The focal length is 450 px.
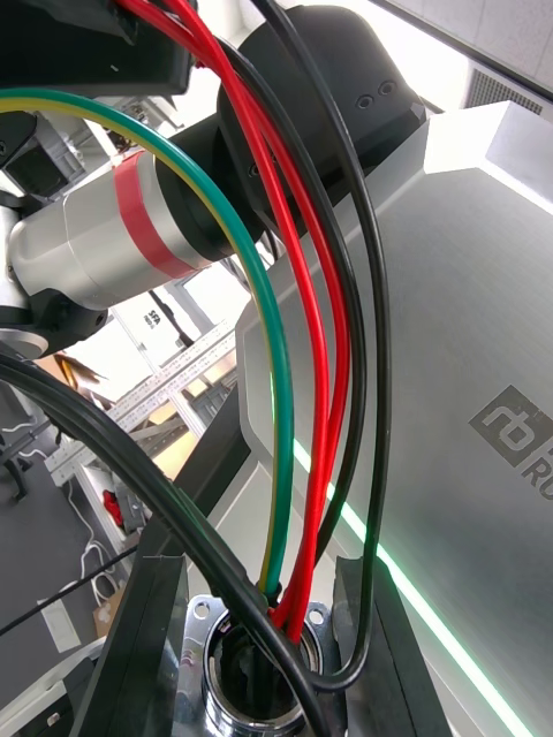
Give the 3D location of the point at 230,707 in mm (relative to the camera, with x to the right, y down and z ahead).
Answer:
(-7, 60, 78)

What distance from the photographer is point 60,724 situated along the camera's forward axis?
267 mm

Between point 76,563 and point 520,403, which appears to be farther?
point 76,563

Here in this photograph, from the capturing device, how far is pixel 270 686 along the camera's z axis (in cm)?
8.1

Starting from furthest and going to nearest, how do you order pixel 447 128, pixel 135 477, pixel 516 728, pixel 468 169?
pixel 447 128 > pixel 468 169 > pixel 516 728 > pixel 135 477

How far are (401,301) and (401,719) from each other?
0.113 m

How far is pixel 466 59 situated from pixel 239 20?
6.164 feet

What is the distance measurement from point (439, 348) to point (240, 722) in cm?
10.9

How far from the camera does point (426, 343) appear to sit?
143mm

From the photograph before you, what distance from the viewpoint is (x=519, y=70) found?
1.929 metres

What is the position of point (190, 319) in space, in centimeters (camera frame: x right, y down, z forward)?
(-62.9, -36.3, 347.4)

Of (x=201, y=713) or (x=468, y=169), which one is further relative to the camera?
(x=468, y=169)

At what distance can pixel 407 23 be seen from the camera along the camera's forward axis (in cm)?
225.0

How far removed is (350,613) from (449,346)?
8.4 centimetres

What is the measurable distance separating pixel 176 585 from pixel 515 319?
0.376ft

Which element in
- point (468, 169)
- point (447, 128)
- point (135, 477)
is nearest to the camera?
point (135, 477)

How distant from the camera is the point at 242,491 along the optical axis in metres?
0.177

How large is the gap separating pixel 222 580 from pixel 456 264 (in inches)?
4.60

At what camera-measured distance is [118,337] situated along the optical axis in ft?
11.229

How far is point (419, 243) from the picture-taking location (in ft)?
0.488

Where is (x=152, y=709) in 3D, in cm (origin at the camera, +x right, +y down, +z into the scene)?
(-1.8, 5.3, 6.9)

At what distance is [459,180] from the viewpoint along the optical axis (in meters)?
0.148

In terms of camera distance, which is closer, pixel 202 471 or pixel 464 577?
pixel 464 577
